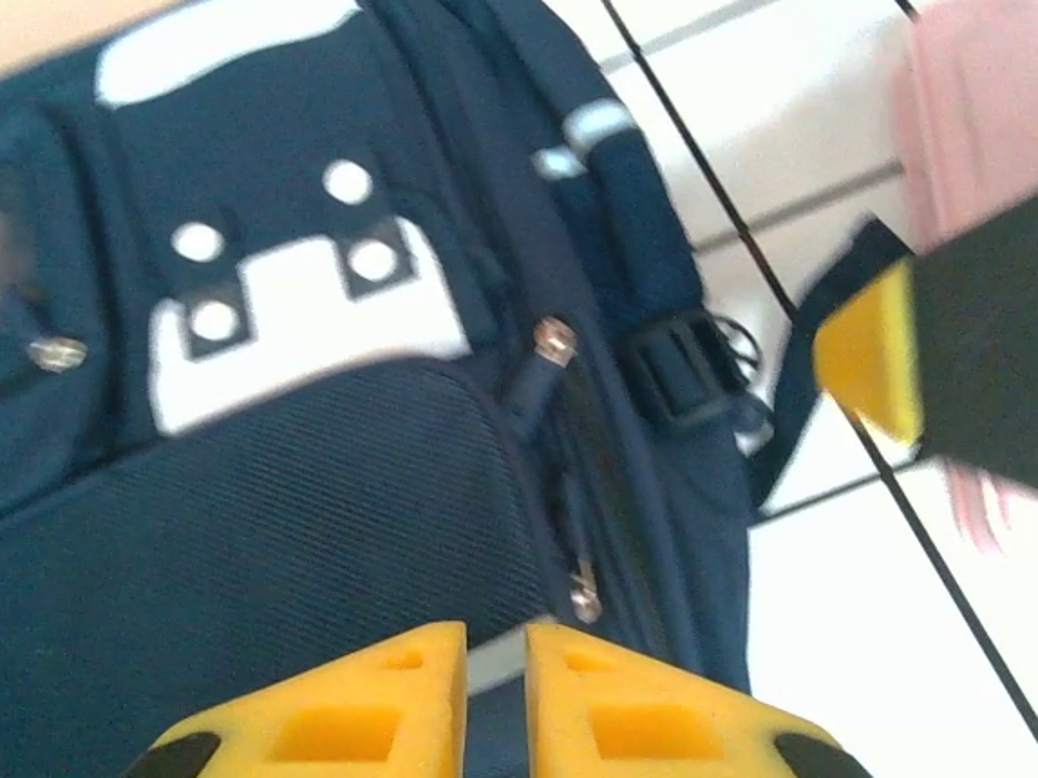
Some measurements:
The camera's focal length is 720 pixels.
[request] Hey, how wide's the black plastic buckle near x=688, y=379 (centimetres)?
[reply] 3.2cm.
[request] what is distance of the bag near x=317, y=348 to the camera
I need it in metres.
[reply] 0.237m.
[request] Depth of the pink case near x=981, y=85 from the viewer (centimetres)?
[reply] 23.2cm.
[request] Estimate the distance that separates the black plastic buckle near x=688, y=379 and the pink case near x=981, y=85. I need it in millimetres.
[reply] 141mm.
